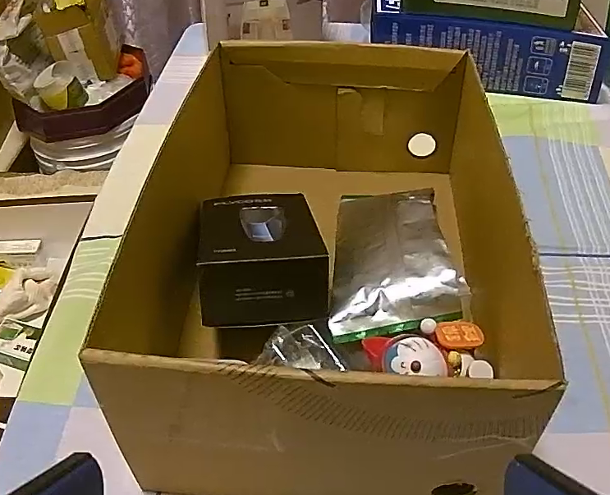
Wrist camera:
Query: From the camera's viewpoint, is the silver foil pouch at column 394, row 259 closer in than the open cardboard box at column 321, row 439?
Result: no
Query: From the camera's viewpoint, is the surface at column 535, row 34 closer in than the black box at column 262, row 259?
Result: no
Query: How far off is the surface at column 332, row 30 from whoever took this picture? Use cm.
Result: Depth: 79.8 cm.
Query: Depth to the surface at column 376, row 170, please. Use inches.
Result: Roughly 22.2 in from the viewpoint.
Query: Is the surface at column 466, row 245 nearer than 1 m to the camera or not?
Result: yes
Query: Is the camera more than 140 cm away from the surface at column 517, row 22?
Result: no
